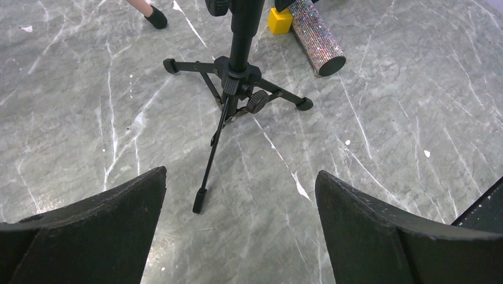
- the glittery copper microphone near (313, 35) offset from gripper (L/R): right by 85 mm
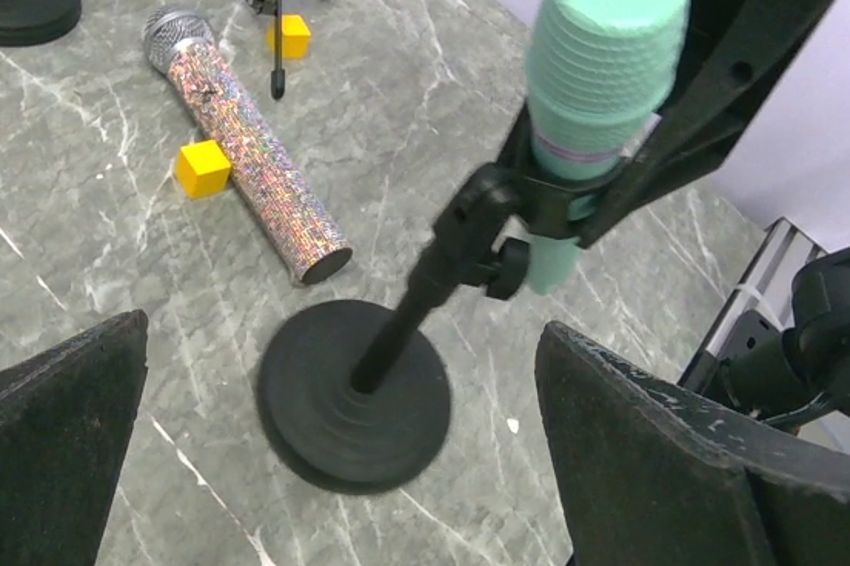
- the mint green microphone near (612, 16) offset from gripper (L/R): right by 70 mm
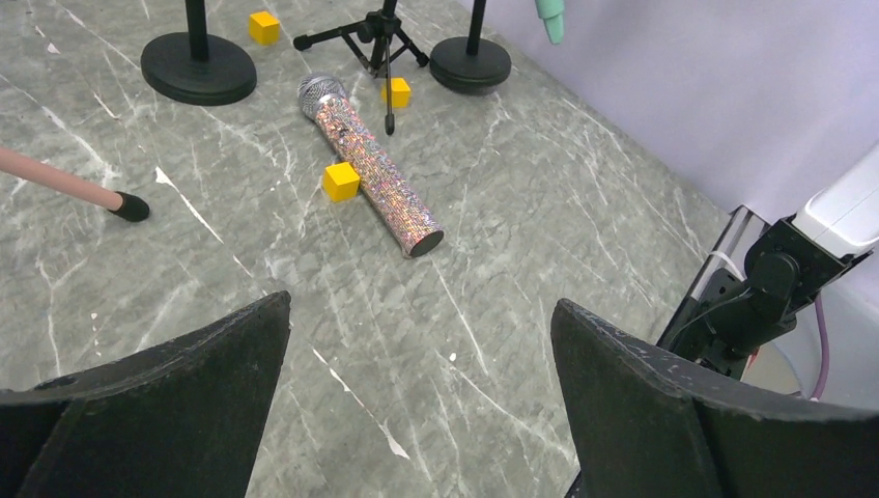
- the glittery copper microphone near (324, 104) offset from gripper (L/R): left by 113 mm
